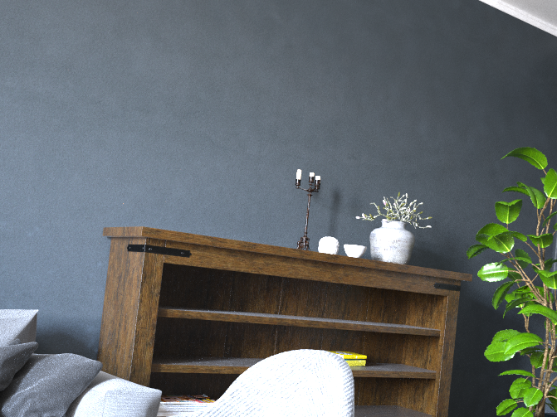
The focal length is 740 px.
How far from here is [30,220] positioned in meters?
3.21

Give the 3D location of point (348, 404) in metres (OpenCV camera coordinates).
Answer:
(0.19, 0.53, 1.93)

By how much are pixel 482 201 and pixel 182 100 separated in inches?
84.6

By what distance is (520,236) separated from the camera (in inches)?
153

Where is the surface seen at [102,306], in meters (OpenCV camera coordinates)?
(-0.79, 0.44, 3.36)

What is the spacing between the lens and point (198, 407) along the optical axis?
3154 mm

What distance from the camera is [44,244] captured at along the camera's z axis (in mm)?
3233

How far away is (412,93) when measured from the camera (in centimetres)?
441

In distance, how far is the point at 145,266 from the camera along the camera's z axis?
3.02 meters

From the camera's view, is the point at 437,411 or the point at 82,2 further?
the point at 437,411

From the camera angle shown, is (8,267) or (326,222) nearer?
(8,267)

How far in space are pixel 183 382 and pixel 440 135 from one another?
2.19m

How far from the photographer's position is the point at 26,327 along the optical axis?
112 inches

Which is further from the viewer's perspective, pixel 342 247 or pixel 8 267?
pixel 342 247

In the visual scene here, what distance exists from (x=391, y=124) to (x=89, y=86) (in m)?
1.77

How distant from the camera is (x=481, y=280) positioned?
4.69 metres

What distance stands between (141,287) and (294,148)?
1296 mm

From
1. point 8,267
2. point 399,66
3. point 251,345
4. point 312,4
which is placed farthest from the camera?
point 399,66

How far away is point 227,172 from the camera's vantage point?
3.72 metres

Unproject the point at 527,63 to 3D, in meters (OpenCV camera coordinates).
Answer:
(1.69, -0.99, 4.98)

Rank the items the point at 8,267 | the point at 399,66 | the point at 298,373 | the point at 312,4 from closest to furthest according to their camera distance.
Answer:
1. the point at 298,373
2. the point at 8,267
3. the point at 312,4
4. the point at 399,66

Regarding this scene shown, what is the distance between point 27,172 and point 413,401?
239 centimetres

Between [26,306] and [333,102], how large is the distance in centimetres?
192
